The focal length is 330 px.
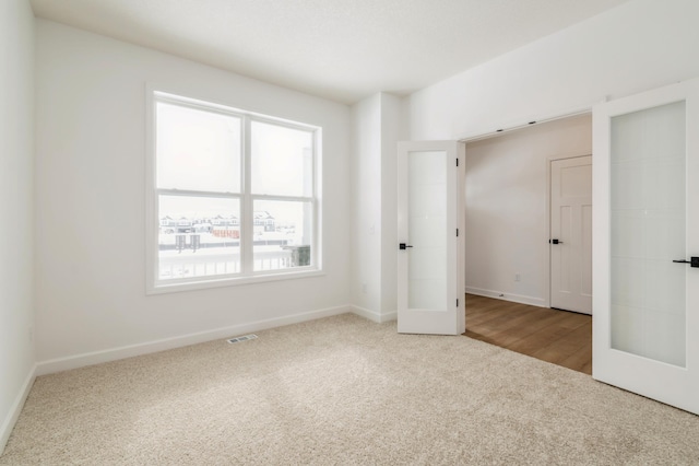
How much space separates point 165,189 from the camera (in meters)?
3.31

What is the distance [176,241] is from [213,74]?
5.93ft

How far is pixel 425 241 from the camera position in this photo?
383cm

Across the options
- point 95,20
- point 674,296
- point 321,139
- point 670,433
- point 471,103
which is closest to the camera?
point 670,433

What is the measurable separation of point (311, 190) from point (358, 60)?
1.72 metres

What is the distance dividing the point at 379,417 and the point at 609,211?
2.25m

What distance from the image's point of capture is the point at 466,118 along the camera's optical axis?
3643 mm

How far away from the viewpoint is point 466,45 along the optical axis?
10.2ft

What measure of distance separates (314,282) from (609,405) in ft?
10.2

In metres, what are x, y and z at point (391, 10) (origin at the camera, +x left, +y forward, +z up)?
(-0.33, 2.59, 1.75)

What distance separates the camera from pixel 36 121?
2.66 metres

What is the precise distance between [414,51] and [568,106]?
147 cm

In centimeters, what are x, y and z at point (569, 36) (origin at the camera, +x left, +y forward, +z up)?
(-188, 280, 167)

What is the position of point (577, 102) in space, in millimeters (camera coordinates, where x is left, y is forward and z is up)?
(-1909, 2760, 1094)

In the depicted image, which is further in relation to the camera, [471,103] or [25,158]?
[471,103]

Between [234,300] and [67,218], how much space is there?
1.66 metres

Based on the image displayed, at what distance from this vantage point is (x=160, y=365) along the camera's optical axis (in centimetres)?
285

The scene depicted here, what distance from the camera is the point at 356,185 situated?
4.53 meters

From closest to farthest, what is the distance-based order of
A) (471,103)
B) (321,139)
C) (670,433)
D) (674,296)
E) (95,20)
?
(670,433)
(674,296)
(95,20)
(471,103)
(321,139)

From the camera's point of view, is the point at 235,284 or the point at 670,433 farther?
the point at 235,284

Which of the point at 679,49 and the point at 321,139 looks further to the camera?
the point at 321,139

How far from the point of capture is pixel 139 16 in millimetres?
2668

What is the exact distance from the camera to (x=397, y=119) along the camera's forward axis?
4.33 metres
